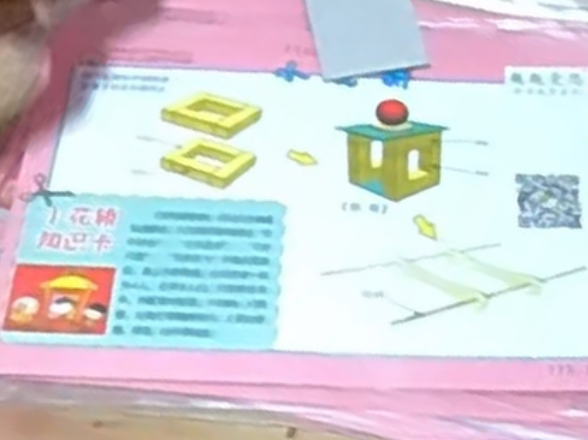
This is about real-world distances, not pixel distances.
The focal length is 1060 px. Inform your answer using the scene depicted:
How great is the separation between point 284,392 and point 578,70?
0.535ft

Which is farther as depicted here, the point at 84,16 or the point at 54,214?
the point at 84,16

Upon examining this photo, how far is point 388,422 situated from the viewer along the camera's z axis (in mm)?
323

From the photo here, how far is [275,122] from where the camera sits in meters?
0.378

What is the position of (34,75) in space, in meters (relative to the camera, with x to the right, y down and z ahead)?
(-0.094, -0.053, 0.395)

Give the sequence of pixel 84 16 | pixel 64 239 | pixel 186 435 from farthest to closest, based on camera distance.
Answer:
pixel 84 16 → pixel 64 239 → pixel 186 435

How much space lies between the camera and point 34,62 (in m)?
0.398

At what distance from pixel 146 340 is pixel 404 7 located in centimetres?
16.0

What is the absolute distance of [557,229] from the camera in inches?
13.83

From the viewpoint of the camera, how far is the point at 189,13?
0.405 m

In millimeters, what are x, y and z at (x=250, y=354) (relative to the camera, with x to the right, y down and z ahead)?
(-14, 42, 334)

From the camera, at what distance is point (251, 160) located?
1.216ft

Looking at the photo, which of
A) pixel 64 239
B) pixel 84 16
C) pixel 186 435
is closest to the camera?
pixel 186 435

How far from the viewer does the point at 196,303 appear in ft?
1.126

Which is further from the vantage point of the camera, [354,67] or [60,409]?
[354,67]

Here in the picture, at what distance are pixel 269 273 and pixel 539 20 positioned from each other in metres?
0.146

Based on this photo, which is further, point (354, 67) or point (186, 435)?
point (354, 67)

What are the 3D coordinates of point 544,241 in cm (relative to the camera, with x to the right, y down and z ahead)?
(8.4, 0.7, 35.0)

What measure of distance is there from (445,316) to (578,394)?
4.8 cm

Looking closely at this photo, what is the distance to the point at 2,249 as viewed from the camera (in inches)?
13.97

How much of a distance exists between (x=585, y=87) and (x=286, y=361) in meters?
0.151

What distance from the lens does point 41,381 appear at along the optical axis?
0.332 meters

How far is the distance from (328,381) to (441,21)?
0.489 feet
